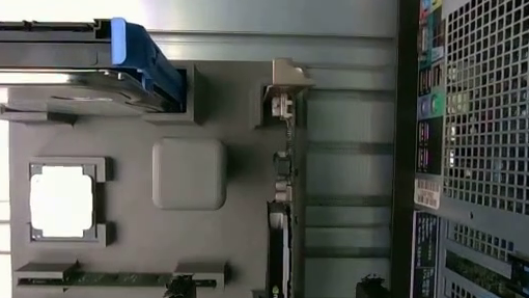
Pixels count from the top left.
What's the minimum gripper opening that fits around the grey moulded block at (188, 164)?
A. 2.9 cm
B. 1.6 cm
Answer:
A. 2.9 cm
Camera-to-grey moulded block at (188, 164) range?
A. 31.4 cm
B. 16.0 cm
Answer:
B. 16.0 cm
